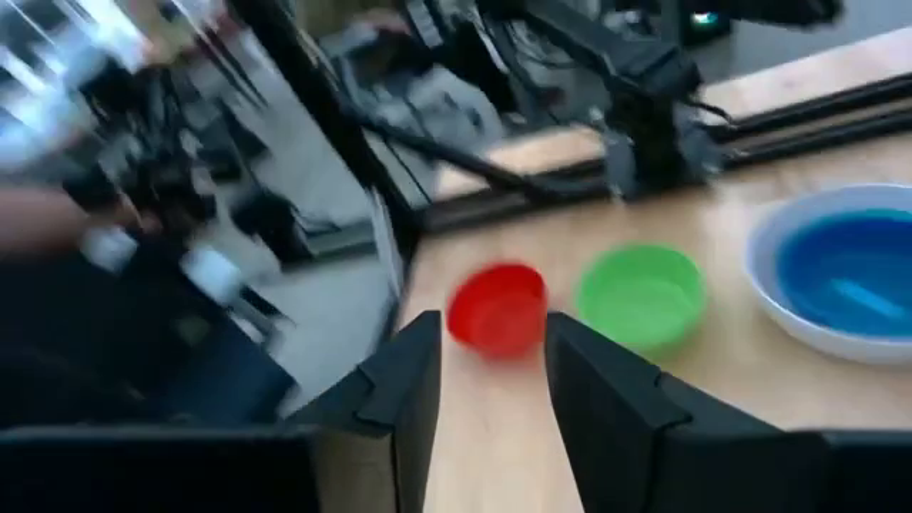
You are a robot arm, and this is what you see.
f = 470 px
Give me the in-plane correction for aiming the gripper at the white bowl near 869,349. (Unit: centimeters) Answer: 29.3 centimeters right, 12.6 centimeters down
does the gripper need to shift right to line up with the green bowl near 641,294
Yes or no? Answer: yes
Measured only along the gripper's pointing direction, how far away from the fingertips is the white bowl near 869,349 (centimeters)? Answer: 19.5 centimeters
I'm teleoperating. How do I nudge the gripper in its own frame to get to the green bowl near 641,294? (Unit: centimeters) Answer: 18.3 centimeters right, 14.8 centimeters down, 33.8 centimeters forward
